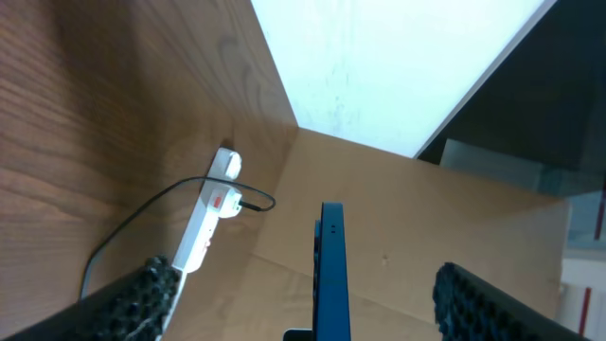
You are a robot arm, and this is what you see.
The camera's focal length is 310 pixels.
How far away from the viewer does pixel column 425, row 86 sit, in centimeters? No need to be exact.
52cm.
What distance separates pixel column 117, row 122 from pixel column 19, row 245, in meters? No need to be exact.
approx 0.13m
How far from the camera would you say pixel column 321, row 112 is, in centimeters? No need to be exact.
It's roughly 80cm from the lens.
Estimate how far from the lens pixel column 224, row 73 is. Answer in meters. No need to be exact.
I'd say 0.46m.
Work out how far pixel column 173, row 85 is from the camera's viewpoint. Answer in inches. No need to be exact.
14in from the camera.
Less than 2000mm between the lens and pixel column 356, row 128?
yep
